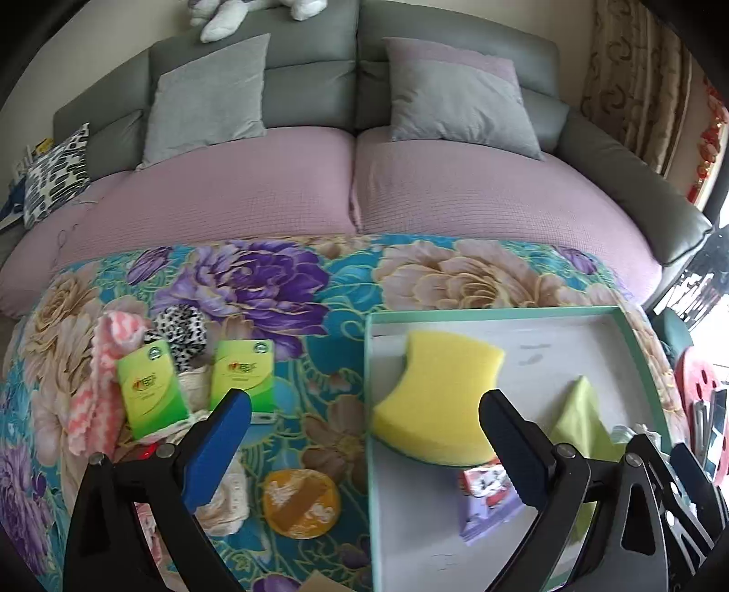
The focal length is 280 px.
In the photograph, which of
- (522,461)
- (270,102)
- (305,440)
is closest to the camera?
(522,461)

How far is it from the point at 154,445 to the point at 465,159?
632 mm

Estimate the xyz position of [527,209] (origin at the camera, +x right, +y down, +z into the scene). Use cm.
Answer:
(27.3, -17.3, 38.5)

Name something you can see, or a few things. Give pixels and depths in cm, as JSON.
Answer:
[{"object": "yellow sponge", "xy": [437, 401], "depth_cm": 15.1}, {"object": "floral-covered bench", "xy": [319, 291], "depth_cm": 26.5}, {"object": "grey sofa", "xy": [355, 114], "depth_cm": 68.2}]

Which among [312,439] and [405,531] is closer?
[405,531]

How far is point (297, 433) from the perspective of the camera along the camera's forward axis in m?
0.19

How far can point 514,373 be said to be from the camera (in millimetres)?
210

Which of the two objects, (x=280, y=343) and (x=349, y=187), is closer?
(x=280, y=343)

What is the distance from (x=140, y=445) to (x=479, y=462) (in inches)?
8.38

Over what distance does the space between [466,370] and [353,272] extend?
155 mm

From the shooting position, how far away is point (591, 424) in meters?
0.17

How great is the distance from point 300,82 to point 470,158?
0.54 m

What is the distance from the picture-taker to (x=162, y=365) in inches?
5.97

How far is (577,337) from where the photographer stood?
0.23 meters

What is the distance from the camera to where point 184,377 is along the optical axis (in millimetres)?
178

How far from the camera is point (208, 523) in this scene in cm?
11.5

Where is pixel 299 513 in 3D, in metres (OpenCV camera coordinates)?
(-0.040, 0.125, 0.139)

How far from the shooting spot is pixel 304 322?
0.801 feet
